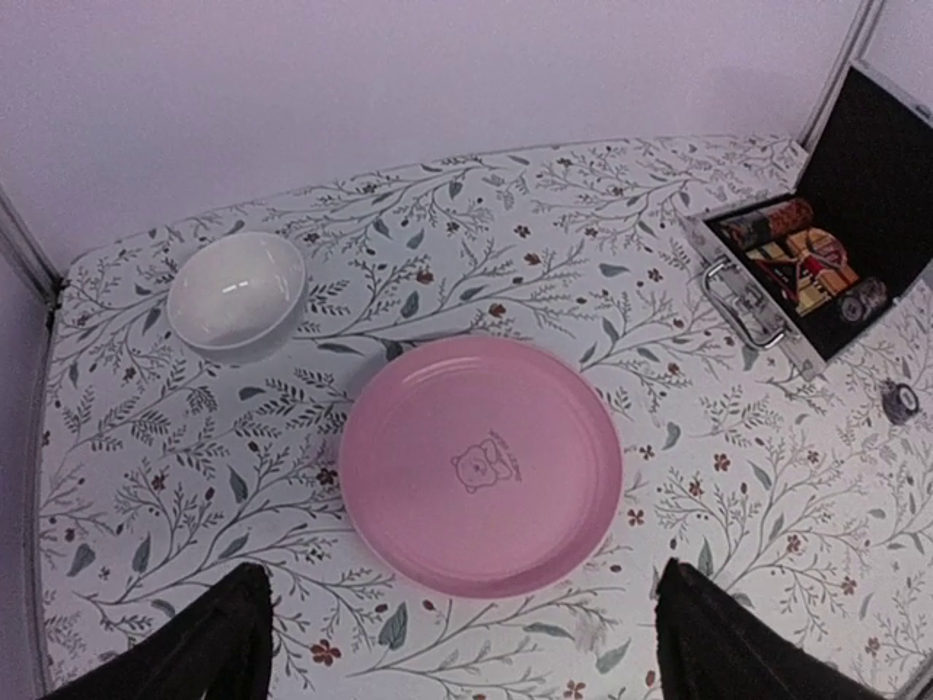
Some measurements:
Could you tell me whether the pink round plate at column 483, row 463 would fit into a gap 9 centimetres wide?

Nope.

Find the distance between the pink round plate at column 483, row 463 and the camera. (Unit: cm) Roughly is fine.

35 centimetres.

